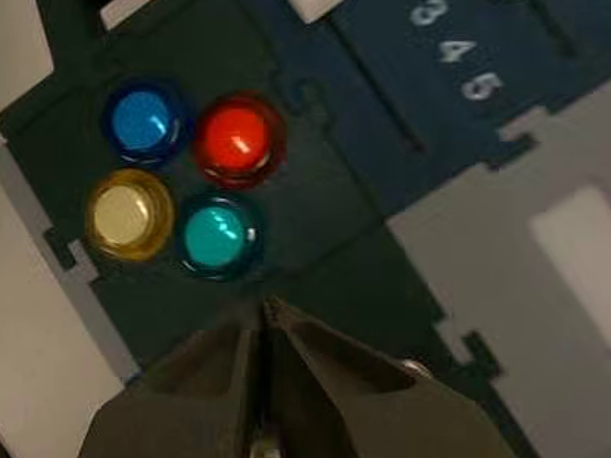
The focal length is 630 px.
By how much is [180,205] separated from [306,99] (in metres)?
0.057

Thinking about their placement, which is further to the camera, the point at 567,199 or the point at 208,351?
the point at 567,199

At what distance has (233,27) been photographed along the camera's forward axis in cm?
21.3

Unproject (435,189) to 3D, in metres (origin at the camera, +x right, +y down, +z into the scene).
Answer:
(0.041, -0.013, 0.213)

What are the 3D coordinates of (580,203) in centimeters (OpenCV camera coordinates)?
(8.6, -0.8, 21.2)

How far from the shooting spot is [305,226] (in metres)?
0.215

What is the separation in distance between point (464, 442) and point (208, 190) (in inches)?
5.98

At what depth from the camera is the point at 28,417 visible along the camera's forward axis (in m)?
0.311

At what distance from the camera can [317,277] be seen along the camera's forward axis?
21.5 centimetres

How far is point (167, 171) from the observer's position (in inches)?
8.56

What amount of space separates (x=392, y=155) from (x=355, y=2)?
0.053 m

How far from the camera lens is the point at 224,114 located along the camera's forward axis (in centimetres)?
20.7

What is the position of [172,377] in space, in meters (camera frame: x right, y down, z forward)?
(-0.020, 0.022, 0.093)

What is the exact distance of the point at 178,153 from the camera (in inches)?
8.49

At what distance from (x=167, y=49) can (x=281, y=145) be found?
5.3 centimetres

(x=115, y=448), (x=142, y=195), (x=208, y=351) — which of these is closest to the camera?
(x=115, y=448)

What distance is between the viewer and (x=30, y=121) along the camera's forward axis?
0.218 meters

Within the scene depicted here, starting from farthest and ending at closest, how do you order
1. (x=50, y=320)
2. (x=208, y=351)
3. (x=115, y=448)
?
(x=50, y=320) → (x=208, y=351) → (x=115, y=448)

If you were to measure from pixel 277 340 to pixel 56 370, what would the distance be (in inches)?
9.17

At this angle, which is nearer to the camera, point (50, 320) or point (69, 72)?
point (69, 72)

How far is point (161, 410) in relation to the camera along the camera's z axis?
82mm

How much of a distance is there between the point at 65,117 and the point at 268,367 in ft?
0.451

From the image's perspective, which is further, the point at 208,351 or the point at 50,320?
the point at 50,320
